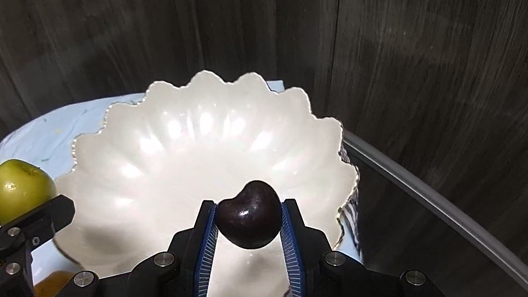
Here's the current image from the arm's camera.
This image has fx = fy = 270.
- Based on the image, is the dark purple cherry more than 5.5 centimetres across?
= no
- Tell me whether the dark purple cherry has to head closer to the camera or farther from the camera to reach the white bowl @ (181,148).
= farther
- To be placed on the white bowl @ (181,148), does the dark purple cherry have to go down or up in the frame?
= up
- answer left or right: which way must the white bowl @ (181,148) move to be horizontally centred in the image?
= right
